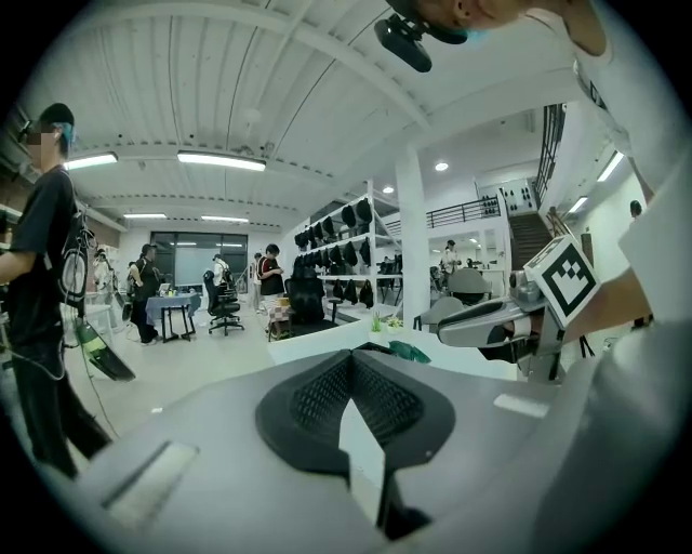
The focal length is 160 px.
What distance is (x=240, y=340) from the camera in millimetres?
2256

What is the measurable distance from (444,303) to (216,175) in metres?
3.91

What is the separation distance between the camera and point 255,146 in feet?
5.74

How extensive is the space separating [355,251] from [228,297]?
267.7 centimetres

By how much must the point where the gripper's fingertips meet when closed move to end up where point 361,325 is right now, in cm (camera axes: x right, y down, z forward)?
(7.1, 24.5, 78.6)

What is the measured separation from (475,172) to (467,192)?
103.9 cm

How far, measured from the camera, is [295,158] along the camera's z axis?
2170 millimetres

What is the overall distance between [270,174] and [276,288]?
201.8 centimetres

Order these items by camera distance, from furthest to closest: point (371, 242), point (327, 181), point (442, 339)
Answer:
point (327, 181), point (371, 242), point (442, 339)

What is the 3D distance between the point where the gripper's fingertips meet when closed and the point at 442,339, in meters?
0.13

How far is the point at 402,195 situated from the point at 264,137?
1.93 m

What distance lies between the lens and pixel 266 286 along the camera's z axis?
102.12 inches

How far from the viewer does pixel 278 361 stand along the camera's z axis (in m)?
0.48

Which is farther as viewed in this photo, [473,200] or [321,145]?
[473,200]

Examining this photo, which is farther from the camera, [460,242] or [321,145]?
[460,242]

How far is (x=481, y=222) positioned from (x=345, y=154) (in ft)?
19.94

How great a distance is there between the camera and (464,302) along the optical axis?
1554mm

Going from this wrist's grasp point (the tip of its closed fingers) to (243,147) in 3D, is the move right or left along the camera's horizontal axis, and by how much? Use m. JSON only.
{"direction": "left", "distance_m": 1.181}

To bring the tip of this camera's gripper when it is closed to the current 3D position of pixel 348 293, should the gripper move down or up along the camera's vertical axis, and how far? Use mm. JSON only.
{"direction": "down", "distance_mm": 169}

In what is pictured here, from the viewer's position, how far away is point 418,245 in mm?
1657

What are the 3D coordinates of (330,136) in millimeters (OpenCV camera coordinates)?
(-230, -1802, 1787)

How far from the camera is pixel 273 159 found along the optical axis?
2108 mm

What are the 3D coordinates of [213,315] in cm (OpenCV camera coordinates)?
(-239.7, 76.6, 238.4)

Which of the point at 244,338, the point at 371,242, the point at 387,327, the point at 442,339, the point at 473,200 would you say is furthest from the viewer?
the point at 473,200

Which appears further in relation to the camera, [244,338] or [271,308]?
[244,338]

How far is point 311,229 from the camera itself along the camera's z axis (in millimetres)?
2395

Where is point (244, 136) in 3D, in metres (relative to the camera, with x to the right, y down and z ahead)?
(-1.325, -1.754, 1.525)
